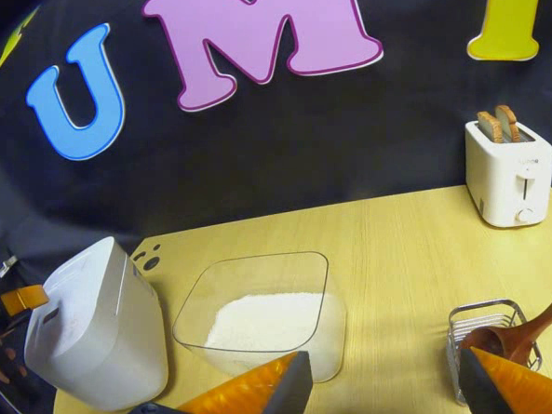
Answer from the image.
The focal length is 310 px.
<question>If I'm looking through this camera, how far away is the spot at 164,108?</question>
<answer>The camera is 20.3in from the spot at 164,108.</answer>
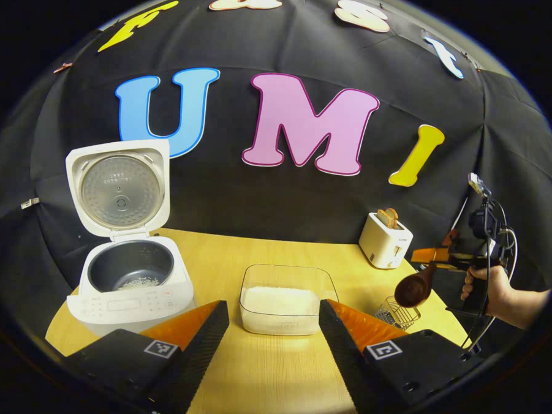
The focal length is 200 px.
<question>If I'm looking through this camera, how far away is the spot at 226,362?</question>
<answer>The camera is 10.2in from the spot at 226,362.</answer>
